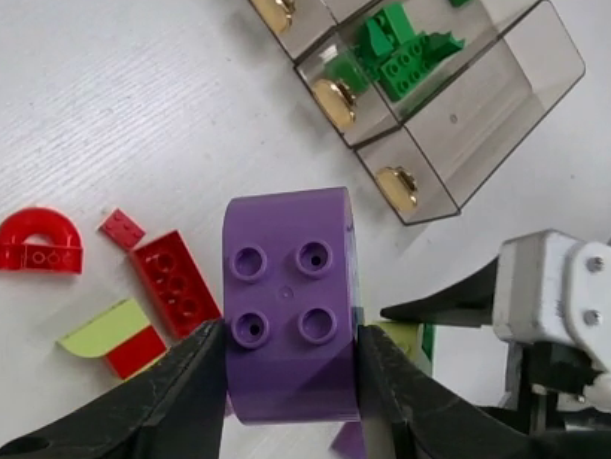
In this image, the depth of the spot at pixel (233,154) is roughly 42.3 centimeters.
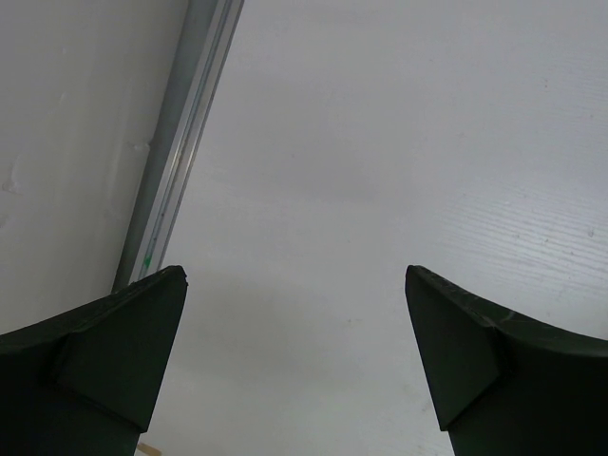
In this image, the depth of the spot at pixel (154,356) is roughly 12.2 centimeters.
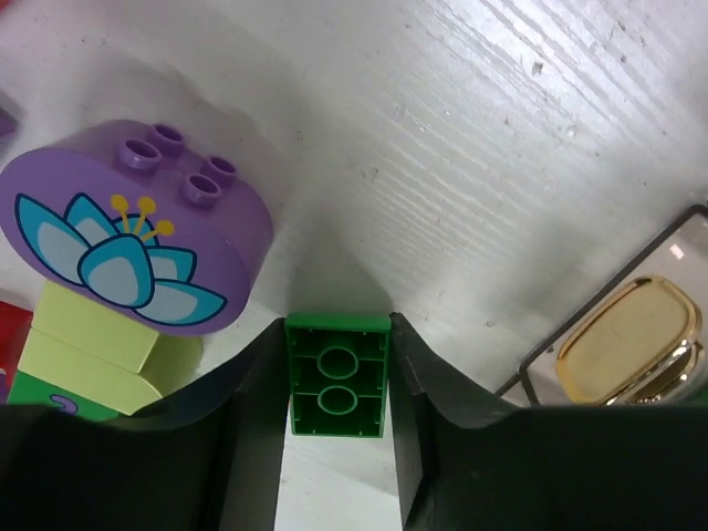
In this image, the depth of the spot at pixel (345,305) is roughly 15.3 centimeters.
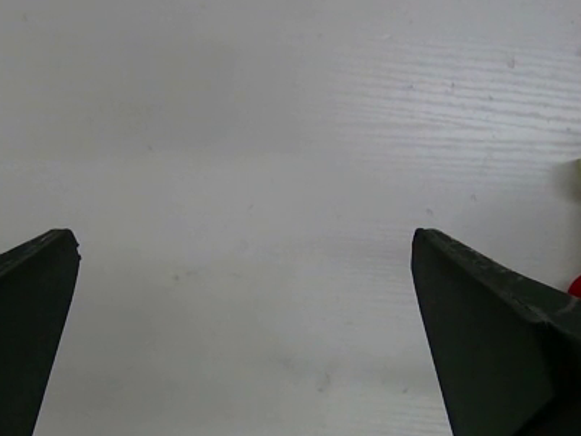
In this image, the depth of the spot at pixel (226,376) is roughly 30.5 centimeters.
